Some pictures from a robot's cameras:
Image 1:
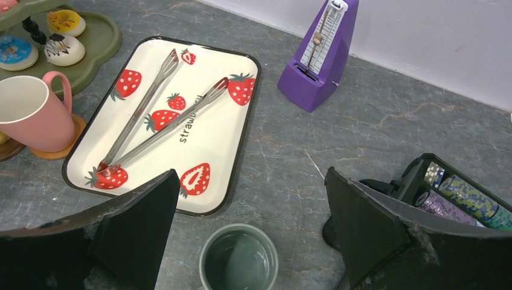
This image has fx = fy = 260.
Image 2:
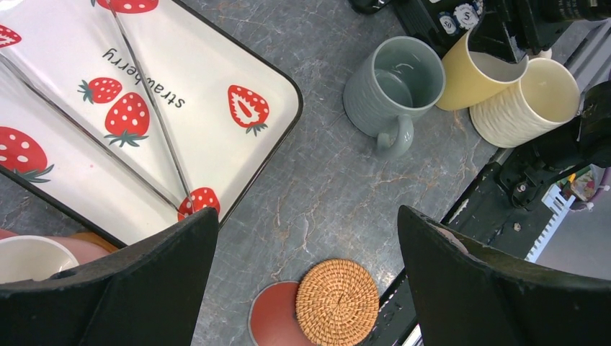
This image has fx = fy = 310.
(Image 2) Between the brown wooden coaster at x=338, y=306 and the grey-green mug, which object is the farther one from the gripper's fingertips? the grey-green mug
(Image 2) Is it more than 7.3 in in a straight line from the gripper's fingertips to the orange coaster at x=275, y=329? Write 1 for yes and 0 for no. 1
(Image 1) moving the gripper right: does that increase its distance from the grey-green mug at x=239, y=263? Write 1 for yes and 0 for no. 1
